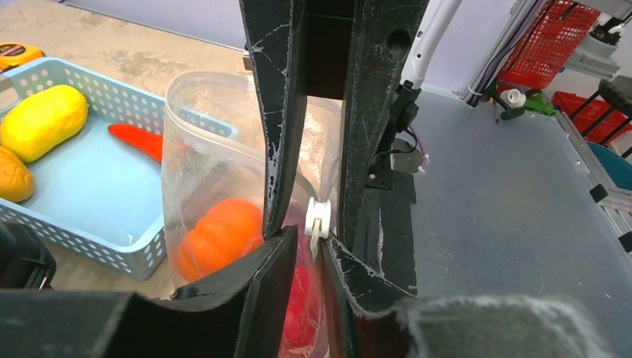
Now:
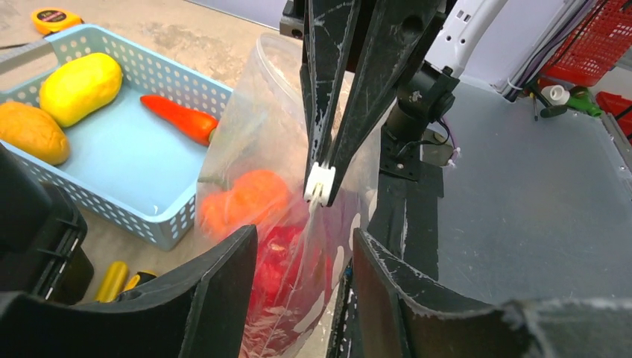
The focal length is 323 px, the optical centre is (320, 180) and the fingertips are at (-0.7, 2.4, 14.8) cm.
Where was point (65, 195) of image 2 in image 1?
[31, 233]
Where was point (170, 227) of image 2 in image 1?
[145, 256]
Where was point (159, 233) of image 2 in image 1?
[134, 262]
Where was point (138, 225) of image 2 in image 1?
[111, 257]
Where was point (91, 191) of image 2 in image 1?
[59, 226]
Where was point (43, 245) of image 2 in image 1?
[9, 285]
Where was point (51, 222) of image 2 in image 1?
[16, 262]
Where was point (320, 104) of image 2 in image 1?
[271, 137]
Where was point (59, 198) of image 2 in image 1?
[24, 236]
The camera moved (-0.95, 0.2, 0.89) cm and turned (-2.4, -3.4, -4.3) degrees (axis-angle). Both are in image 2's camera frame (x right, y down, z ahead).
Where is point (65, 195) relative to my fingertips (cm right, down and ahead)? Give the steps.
Same point in image 1: (31, 233)
Lens distortion: small
Corrected for the turn = (31, 233) rotated by (2.4, 3.4, 4.3) degrees = (63, 197)
Shift in x = 63 − 65 = -2 px, too small to triangulate
Depth by eye ≈ 25.7 cm
Right of the camera ≈ -20.5 cm
Down from the camera ≈ 1.2 cm
From the fingertips = (right, down, depth) − fingertips = (-20.5, 1.2, 25.7) − (-0.7, 2.4, 14.8) = (-19.8, -1.2, 10.9) cm
Would closing now pinch that exact spot? no
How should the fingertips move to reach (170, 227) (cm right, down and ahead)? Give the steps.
Same point in image 1: (145, 256)
Lens distortion: small
Corrected for the turn = (145, 256) rotated by (2.4, 3.4, 4.3) degrees = (166, 228)
Shift in x = 166 − 170 = -4 px, too small to triangulate
Depth by eye ≈ 32.1 cm
Right of the camera = (x − centre x) × depth / focal length = (170 − 320) × 32.1 / 323 = -14.9 cm
Down from the camera = (y − centre y) × depth / focal length = (227 − 180) × 32.1 / 323 = 4.7 cm
From the fingertips = (right, down, depth) − fingertips = (-14.9, 4.7, 32.1) − (-0.7, 2.4, 14.8) = (-14.2, 2.3, 17.3) cm
Would closing now pinch that exact spot? no
